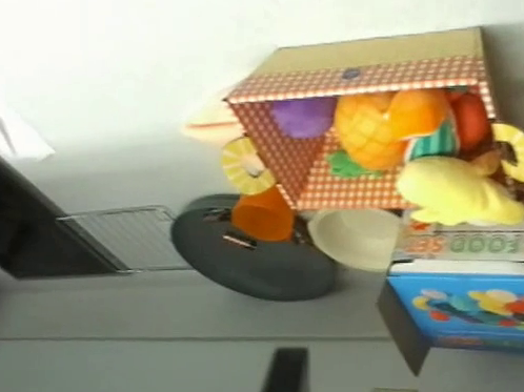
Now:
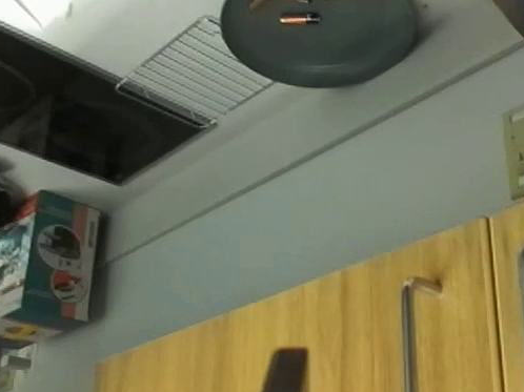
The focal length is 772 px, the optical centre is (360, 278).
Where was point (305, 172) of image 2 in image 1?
[194, 351]
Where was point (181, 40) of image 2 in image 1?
[132, 213]
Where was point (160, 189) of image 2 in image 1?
[53, 296]
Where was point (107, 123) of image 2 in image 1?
[33, 235]
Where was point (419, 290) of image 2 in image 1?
out of view
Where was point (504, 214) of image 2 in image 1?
out of view
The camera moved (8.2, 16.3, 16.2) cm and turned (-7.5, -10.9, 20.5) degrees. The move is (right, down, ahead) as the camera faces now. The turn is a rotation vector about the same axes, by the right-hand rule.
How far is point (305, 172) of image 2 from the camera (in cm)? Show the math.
In image 1: (194, 351)
Lens distortion: small
With the camera's turn undone = (194, 351) rotated by (7.5, 10.9, -20.5) degrees = (358, 277)
Disparity in y = 277 - 172 = 105 px
Pixels from centre = 277 - 278 = -1 px
Depth = (focal length * move down - pixels from centre * move ahead) / disparity = (772 * 16.3 - (-1) * 16.2) / 105 = (12583.6 - (-16.2)) / 105 = 12599.8 / 105 = 120.0 cm
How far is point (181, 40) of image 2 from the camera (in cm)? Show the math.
In image 1: (132, 213)
Lens distortion: small
With the camera's turn undone = (132, 213) rotated by (7.5, 10.9, -20.5) degrees = (255, 173)
Disparity in y = 173 - 40 = 133 px
Pixels from centre = 173 - 278 = -105 px
Depth = (focal length * move down - pixels from centre * move ahead) / disparity = (772 * 16.3 - (-105) * 16.2) / 133 = (12583.6 - (-1701)) / 133 = 14284.6 / 133 = 107.4 cm
